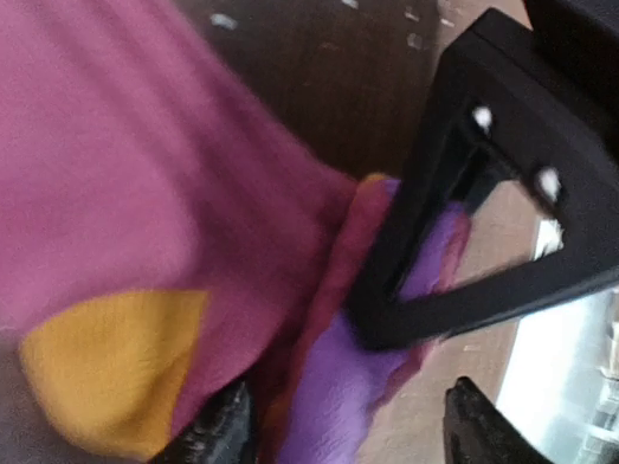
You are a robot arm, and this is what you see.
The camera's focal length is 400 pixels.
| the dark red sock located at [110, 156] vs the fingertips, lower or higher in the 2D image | Higher. |
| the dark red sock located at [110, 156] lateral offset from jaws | 48 mm to the left. |
